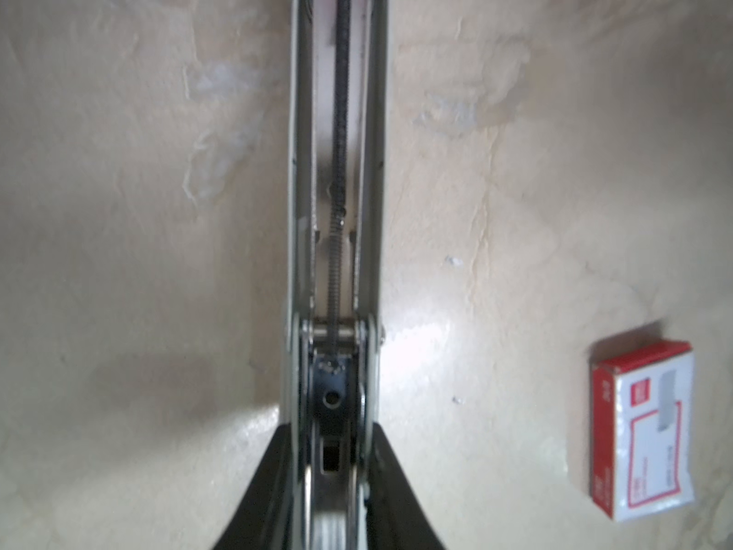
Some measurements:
Estimate the distance from the camera to point [79, 410]. No need to be exact.
9 centimetres
checking depth order, point [114, 249] or point [441, 147] nearer the camera?
Point [114, 249]
Estimate how far from the lens point [626, 76] is. No need to be exact.
12 centimetres
How far is it from point [441, 147] over to point [79, 410]? No need to be exact.
14 centimetres
